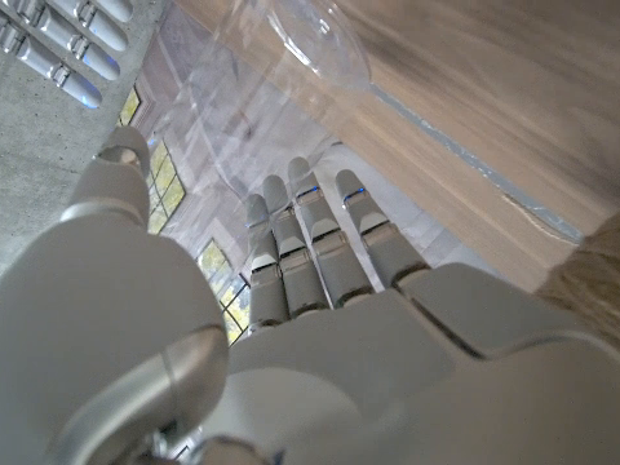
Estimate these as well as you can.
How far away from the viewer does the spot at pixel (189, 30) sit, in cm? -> Approx. 60.5 centimeters.
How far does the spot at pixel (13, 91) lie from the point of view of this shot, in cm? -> Approx. 55.1 centimeters.
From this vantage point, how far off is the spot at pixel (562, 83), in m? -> Approx. 0.134 meters.
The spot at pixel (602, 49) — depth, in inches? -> Approx. 4.5 inches.
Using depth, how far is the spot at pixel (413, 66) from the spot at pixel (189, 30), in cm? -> Approx. 61.1 centimeters.
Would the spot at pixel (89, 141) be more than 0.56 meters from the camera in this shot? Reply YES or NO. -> YES.
